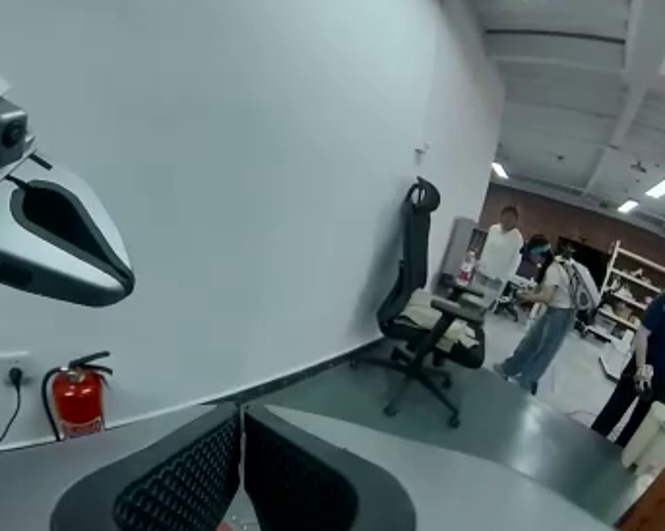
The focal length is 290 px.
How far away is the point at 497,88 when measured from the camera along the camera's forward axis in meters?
2.520

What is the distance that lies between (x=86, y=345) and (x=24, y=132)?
0.741m

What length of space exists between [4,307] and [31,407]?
0.336 m

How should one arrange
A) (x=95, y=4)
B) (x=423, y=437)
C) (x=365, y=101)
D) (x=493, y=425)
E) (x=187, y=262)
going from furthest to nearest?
(x=493, y=425) > (x=423, y=437) > (x=365, y=101) > (x=187, y=262) > (x=95, y=4)

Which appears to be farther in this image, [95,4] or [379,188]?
[379,188]

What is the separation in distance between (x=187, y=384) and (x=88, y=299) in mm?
952

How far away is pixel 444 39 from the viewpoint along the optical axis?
149.6cm

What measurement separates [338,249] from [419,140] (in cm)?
79.2

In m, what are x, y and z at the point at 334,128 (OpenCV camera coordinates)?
(0.024, -0.494, 1.032)

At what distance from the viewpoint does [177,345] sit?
2.706 feet

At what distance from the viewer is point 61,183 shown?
13.3cm

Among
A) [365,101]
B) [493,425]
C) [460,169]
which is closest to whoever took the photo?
[365,101]

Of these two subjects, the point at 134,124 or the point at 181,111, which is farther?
the point at 181,111

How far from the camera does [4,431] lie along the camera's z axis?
0.425 m

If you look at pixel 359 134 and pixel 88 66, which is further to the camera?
pixel 359 134

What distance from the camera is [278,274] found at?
3.497 ft

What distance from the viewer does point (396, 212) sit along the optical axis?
1607mm

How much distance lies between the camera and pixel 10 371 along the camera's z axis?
1.386 feet

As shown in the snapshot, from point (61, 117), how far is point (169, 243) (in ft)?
1.345

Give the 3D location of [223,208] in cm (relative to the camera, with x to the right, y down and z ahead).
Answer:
(-30.5, -16.7, 79.2)

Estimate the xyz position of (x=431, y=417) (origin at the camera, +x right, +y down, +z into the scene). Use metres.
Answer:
(0.565, 0.808, 1.540)

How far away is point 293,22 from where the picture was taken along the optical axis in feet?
2.448

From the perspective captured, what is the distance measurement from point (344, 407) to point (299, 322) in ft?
1.708
